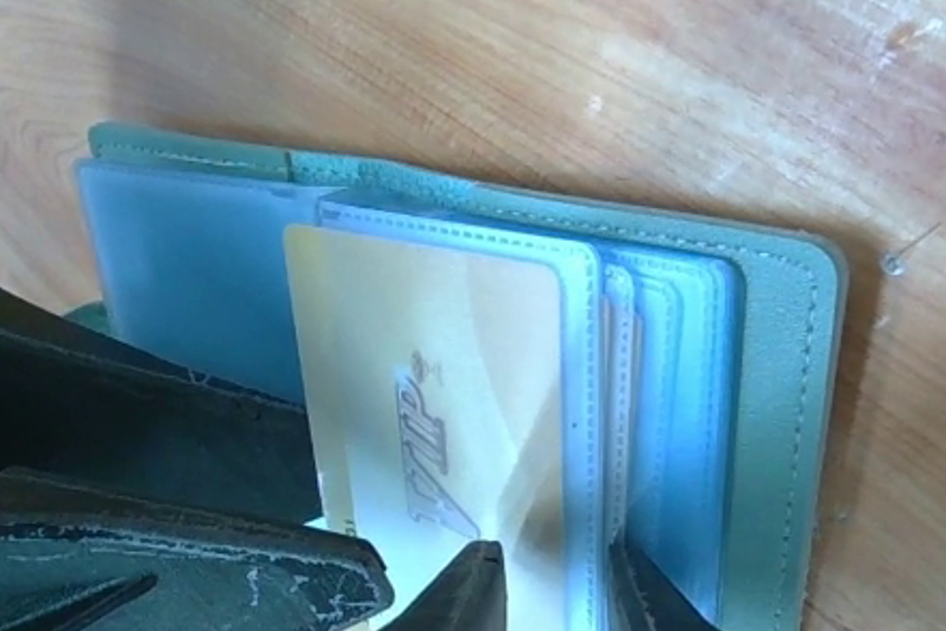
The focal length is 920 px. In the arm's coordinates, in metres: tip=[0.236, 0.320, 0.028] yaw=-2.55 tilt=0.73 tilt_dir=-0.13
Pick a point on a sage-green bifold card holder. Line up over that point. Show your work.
Sage-green bifold card holder: pixel (713, 297)
Going straight down, the gripper lands at: (545, 555)
Offset right in the image ≈ 0.027 m
Offset up in the image ≈ 0.047 m
Image right, in the arm's axes = (cos(yaw), sin(yaw)) = (cos(-2.55), sin(-2.55)) = (-0.830, -0.558)
Image up, in the arm's axes = (-sin(yaw), cos(yaw)) = (0.558, -0.830)
Move = offset right · image right + offset up · image up = 0.027 · (-0.830, -0.558) + 0.047 · (0.558, -0.830) = (0.004, -0.054) m
Goal = tip + move = (0.236, 0.320) + (0.004, -0.054) = (0.240, 0.266) m
Length of the move = √(0.004² + (-0.054)²) = 0.054 m
Lined up before moving (within 0.02 m)? 0.054 ≥ 0.02, so no
